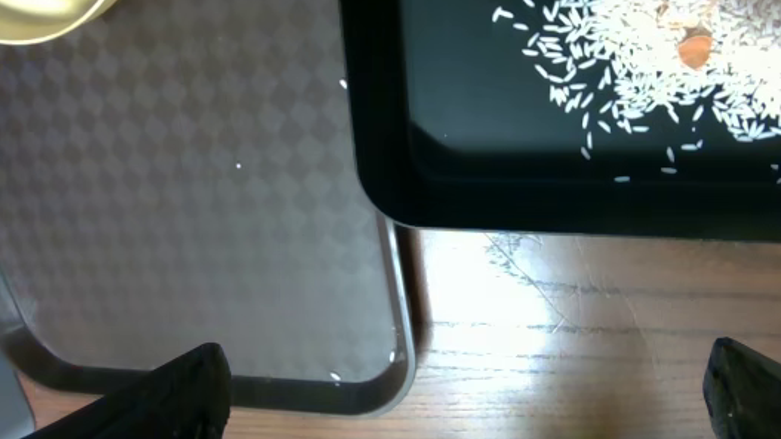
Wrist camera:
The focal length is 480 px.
| gripper tip distance to the black tray at pixel column 470, row 163 (inches) | 5.5 |
